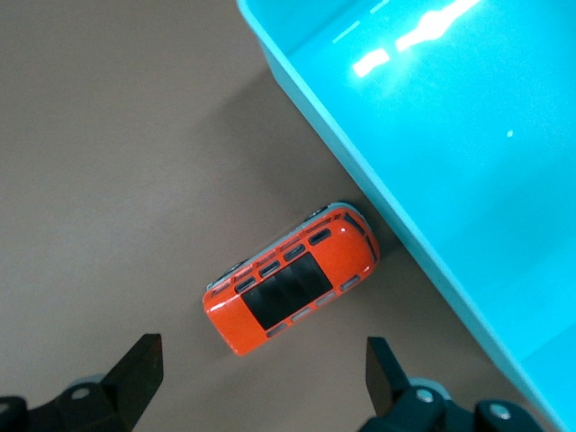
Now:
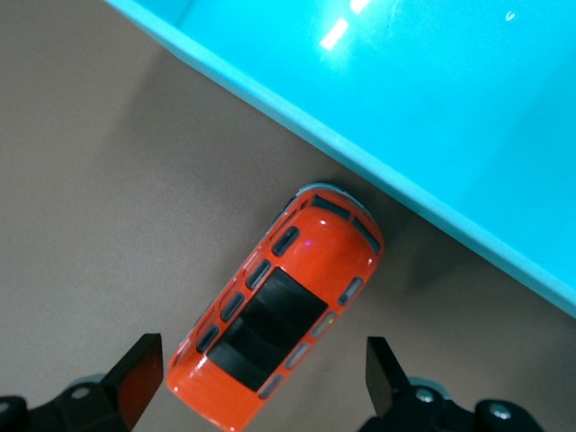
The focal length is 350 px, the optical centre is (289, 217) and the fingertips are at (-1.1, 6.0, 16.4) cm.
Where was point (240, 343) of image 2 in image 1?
[267, 294]
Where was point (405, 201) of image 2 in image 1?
[401, 234]
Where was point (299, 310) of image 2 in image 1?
[314, 284]
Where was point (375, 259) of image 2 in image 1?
[372, 267]
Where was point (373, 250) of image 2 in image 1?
[372, 261]
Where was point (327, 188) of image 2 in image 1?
[352, 209]
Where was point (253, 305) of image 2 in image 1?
[284, 272]
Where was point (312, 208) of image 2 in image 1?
[343, 220]
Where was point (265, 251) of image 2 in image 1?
[303, 239]
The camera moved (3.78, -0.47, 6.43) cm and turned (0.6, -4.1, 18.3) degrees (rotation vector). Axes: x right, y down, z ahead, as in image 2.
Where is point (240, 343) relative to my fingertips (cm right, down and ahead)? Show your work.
In image 1: (267, 294)
Lens distortion: small
With the camera's turn undone = (267, 294) rotated by (-0.6, 4.1, -18.3) degrees = (318, 297)
Disparity in x = 318 - 240 = 78 px
Pixels from centre = 318 - 289 = 29 px
Depth = (focal length · move right - pixels from centre · move ahead) / disparity = (350 · 3.78 - 29 · 6.43) / 78 = (1323 - 186.47) / 78 = 1136.53 / 78 = 14.6 cm
Right of the camera = (x - centre x) · depth / focal length = (240 - 289) · 14.6 / 350 = -2.0 cm
Down from the camera = (y - centre y) · depth / focal length = (343 - 217) · 14.6 / 350 = 5.3 cm
Offset = (right, down, depth) - fingertips = (-2.0, 5.3, 14.6) - (-1.1, 6.0, 16.4) = (-0.9, -0.7, -1.8) cm
Between the fingers? yes
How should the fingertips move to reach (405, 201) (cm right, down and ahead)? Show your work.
In image 1: (401, 234)
Lens distortion: small
With the camera's turn undone = (401, 234) rotated by (-0.6, 4.1, -18.3) degrees = (429, 197)
Disparity in x = 429 - 405 = 24 px
Pixels from centre = 429 - 289 = 140 px
Depth = (focal length · move right - pixels from centre · move ahead) / disparity = (350 · 3.78 - 140 · 6.43) / 24 = (1323 - 900.2) / 24 = 422.8 / 24 = 17.6 cm
Right of the camera = (x - centre x) · depth / focal length = (405 - 289) · 17.6 / 350 = 5.8 cm
Down from the camera = (y - centre y) · depth / focal length = (201 - 217) · 17.6 / 350 = -0.8 cm
Offset = (right, down, depth) - fingertips = (5.8, -0.8, 17.6) - (-1.1, 6.0, 16.4) = (6.9, -6.8, 1.2) cm
Between the fingers? no
